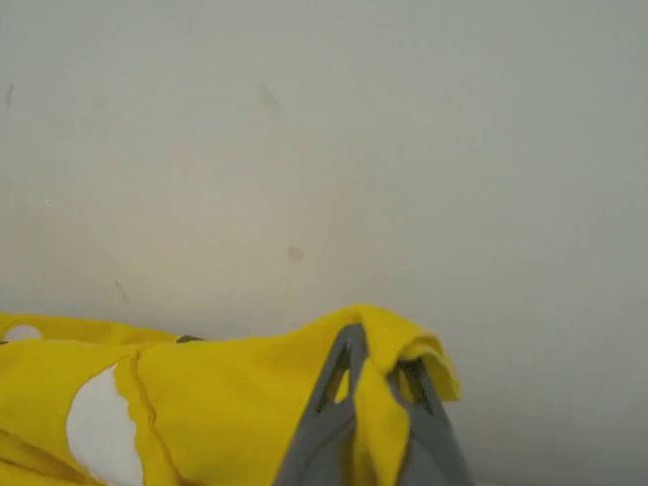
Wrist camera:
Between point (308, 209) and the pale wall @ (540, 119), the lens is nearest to the pale wall @ (540, 119).
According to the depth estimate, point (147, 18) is 231 mm from the camera.
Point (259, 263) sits 287 mm from the camera.
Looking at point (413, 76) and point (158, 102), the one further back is point (158, 102).
